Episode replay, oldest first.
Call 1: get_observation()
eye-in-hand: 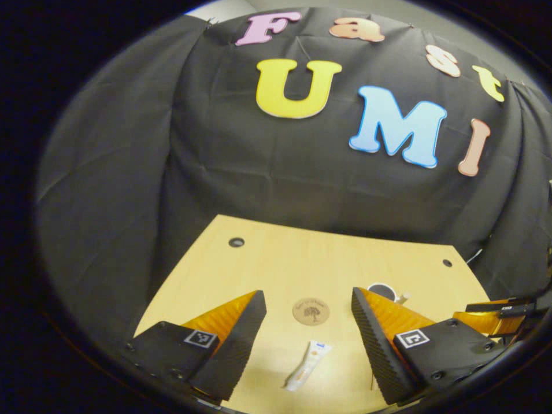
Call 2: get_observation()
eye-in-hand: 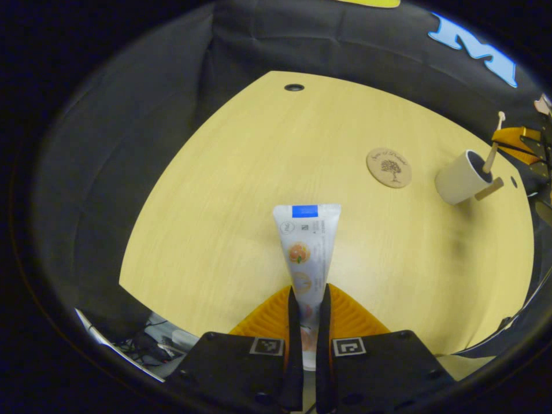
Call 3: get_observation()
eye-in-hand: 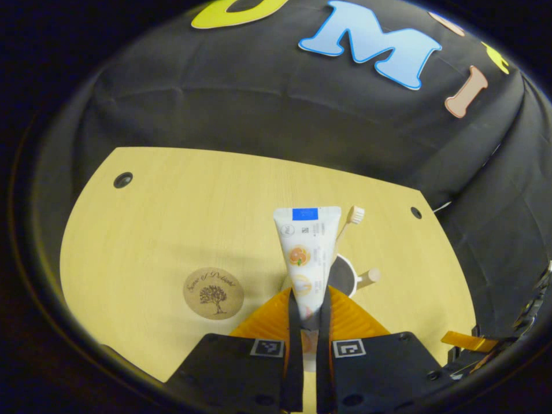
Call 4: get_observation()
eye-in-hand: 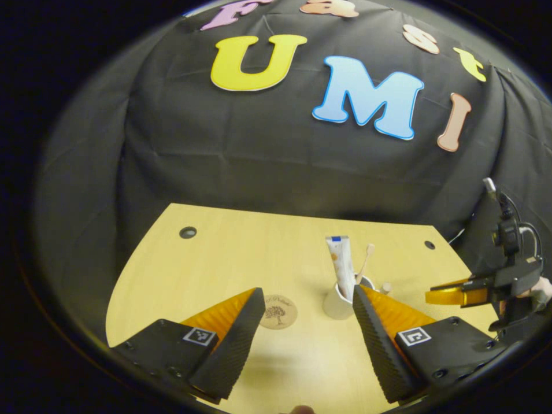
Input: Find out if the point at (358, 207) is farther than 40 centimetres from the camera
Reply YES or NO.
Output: YES
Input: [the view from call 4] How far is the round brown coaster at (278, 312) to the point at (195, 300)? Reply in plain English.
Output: The round brown coaster at (278, 312) and the point at (195, 300) sit about 18.8 centimetres from each other.
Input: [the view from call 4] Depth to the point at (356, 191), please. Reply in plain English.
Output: The camera sees the point at (356, 191) at a depth of 65.3 centimetres.
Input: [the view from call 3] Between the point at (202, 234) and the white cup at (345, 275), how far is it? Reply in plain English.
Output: The point at (202, 234) lies at a distance from the white cup at (345, 275) of about 24.6 centimetres.
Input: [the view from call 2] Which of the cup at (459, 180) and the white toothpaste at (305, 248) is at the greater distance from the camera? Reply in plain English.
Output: Of the cup at (459, 180) and the white toothpaste at (305, 248), the one sitting further away is the cup.
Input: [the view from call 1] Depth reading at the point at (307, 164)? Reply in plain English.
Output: The point at (307, 164) appears at a camera distance of 70.7 centimetres.
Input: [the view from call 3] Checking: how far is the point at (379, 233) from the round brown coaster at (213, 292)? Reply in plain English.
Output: As the crow flies, the point at (379, 233) to the round brown coaster at (213, 292) is 36.3 centimetres.
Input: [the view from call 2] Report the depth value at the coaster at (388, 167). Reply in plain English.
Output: Along the camera's viewing axis, the coaster at (388, 167) is 27.3 centimetres out.
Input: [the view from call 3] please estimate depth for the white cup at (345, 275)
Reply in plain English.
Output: Looking through the camera, the white cup at (345, 275) is about 24.0 centimetres away.
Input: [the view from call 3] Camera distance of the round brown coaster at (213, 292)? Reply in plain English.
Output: Measured from the camera, the round brown coaster at (213, 292) is 25.2 centimetres away.
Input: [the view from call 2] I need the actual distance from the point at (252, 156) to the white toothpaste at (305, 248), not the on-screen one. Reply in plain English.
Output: distance from the point at (252, 156) to the white toothpaste at (305, 248) is roughly 25.3 centimetres
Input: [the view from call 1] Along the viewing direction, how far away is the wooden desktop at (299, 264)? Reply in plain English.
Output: The camera is separated from the wooden desktop at (299, 264) by 55.5 centimetres.
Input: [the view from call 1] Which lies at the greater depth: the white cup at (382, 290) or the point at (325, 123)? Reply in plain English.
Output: In terms of distance to the camera, between the white cup at (382, 290) and the point at (325, 123) the larger belongs to the point at (325, 123).
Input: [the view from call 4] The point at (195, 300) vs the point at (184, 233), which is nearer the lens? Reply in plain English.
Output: Of the point at (195, 300) and the point at (184, 233), the lower depth value goes to the point at (195, 300).
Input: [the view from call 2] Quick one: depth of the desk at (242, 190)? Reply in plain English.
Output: The image puts the desk at (242, 190) at a depth of 28.1 centimetres.
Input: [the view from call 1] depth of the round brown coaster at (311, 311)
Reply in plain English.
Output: The range from the camera to the round brown coaster at (311, 311) is 39.4 centimetres.
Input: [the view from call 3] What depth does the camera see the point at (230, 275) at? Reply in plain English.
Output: The range from the camera to the point at (230, 275) is 27.2 centimetres.
